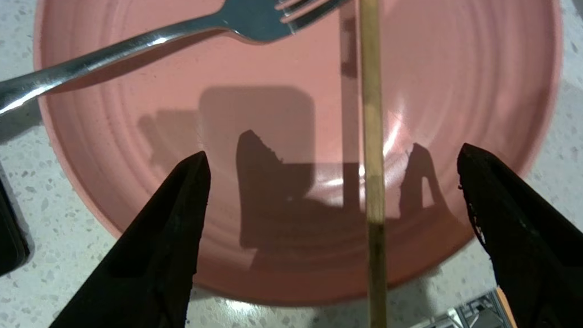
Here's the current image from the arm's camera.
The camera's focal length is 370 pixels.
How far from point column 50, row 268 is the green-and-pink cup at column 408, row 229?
no green-and-pink cup in this image
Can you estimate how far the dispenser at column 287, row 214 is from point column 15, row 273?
no dispenser visible
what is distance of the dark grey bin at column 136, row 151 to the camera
no dark grey bin in this image
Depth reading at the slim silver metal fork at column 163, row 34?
16.2 centimetres
